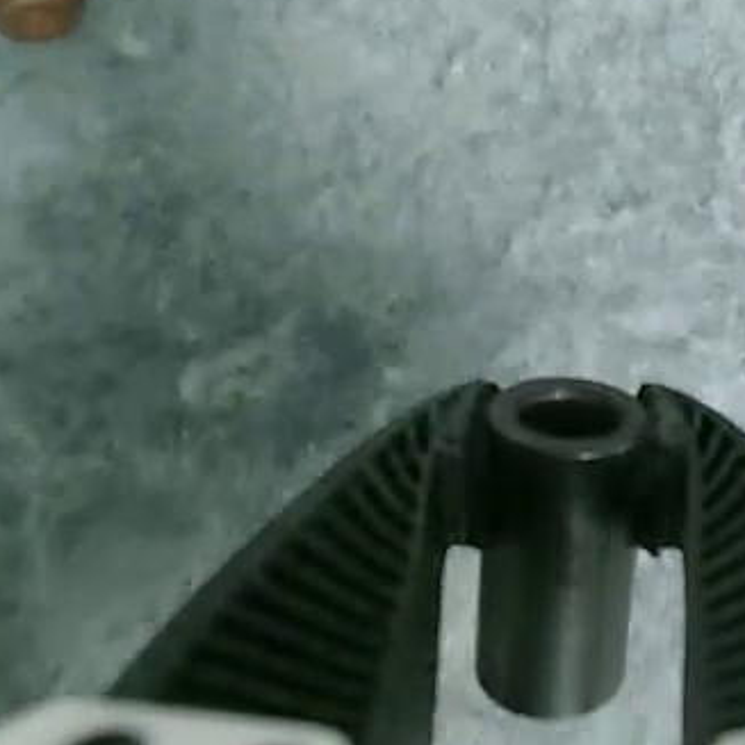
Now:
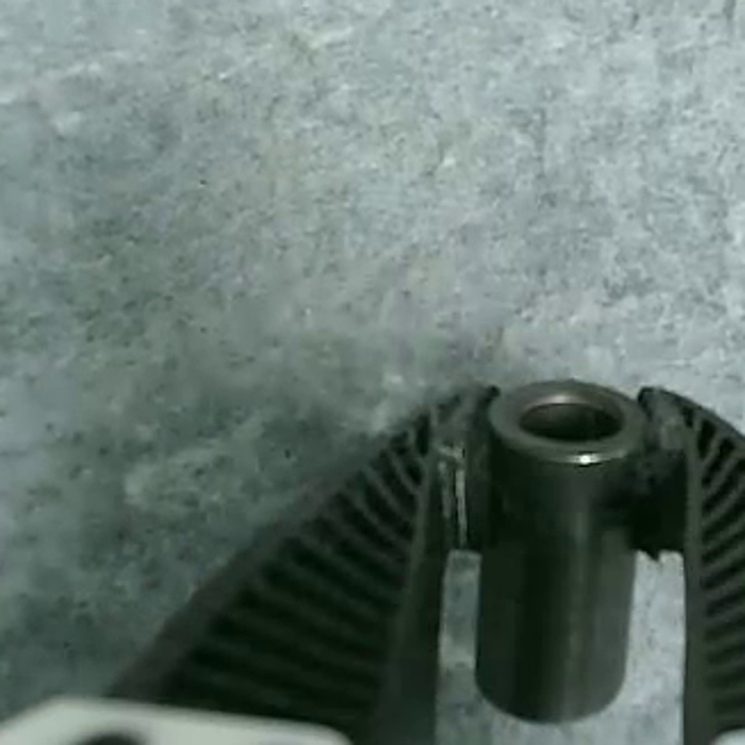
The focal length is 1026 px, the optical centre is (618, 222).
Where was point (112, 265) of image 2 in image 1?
[144, 168]
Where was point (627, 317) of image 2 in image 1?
[624, 228]
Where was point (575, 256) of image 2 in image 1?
[577, 166]
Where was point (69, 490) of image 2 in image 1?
[129, 379]
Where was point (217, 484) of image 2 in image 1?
[259, 380]
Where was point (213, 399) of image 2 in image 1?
[250, 299]
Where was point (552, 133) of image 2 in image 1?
[556, 39]
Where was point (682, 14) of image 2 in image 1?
out of view
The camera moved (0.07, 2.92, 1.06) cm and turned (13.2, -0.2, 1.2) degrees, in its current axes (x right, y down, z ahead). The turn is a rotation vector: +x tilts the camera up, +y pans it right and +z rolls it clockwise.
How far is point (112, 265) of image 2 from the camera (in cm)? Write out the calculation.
In image 1: (144, 168)
Lens distortion: small
With the camera's turn undone = (144, 168) rotated by (-13.2, 0.2, -1.2) degrees = (142, 416)
Disparity in y = 416 - 265 = 151 px
Pixels from centre = 416 - 222 = 194 px
Depth = (focal length · move down - pixels from centre · move ahead) / disparity = (1026 · 2.92 - 194 · 1.06) / 151 = (2995.92 - 205.64) / 151 = 2790.28 / 151 = 18.5 cm
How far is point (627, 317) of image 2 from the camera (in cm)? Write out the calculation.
In image 1: (624, 228)
Lens distortion: small
With the camera's turn undone = (624, 228) rotated by (-13.2, 0.2, -1.2) degrees = (630, 469)
Disparity in y = 469 - 317 = 152 px
Pixels from centre = 469 - 222 = 247 px
Depth = (focal length · move down - pixels from centre · move ahead) / disparity = (1026 · 2.92 - 247 · 1.06) / 152 = (2995.92 - 261.82) / 152 = 2734.1 / 152 = 18.0 cm
